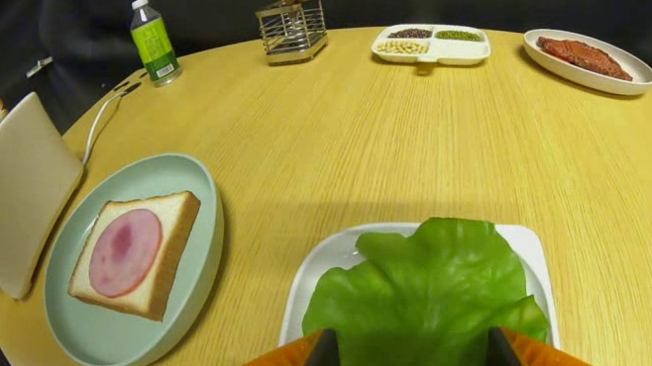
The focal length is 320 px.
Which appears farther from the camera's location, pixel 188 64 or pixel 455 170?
pixel 188 64

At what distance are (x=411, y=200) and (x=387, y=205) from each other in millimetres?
17

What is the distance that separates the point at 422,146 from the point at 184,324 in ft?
0.74

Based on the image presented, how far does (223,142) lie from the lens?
1.074ft

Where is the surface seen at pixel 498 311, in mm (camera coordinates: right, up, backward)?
(78, -69, -124)

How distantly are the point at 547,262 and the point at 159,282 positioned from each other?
0.24 meters

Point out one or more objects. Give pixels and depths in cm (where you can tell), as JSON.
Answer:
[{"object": "white tray", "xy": [329, 260]}, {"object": "toaster", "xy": [12, 196]}, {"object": "lettuce leaf", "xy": [413, 315], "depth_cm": 13.3}, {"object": "wooden table", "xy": [646, 216], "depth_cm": 15.1}, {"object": "pale green plate", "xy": [101, 334]}]

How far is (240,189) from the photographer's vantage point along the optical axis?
0.26 m

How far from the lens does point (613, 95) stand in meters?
0.28

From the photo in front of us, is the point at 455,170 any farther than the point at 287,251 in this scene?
Yes

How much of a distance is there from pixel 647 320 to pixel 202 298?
264 millimetres

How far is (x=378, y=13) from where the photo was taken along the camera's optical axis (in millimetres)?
563

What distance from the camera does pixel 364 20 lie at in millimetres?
582

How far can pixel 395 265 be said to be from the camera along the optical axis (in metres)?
0.15

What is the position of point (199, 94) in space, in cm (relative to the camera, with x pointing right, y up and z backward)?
(-20.2, 15.5, -46.0)

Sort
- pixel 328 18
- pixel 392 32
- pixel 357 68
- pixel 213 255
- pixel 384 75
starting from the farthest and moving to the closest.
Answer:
pixel 328 18, pixel 392 32, pixel 357 68, pixel 384 75, pixel 213 255

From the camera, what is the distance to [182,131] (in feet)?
1.24

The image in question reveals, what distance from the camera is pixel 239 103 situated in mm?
395
